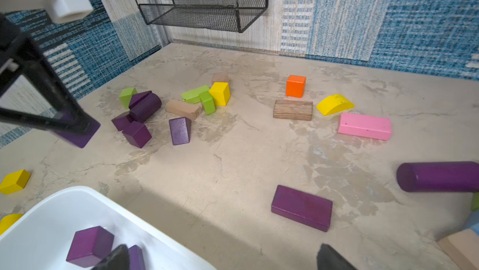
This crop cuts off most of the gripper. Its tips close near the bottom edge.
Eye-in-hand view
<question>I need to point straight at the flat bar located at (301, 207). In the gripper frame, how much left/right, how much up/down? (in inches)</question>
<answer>The sideways and vertical offset from the gripper's axis to the flat bar located at (301, 207) is 3.3in right and 2.2in down.</answer>
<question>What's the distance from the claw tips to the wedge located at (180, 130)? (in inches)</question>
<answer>The wedge located at (180, 130) is 9.8in away.</answer>
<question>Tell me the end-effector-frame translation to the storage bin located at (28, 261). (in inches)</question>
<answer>8.2in left, 4.0in down and 2.7in forward, relative to the hand.</answer>
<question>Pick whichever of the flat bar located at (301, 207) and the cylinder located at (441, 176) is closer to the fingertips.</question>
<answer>The flat bar is the nearer one.</answer>
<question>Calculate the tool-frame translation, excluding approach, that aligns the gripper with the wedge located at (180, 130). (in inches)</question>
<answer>To line the gripper up with the wedge located at (180, 130) in its own frame, it should move 3.0in left and 1.1in down.</answer>
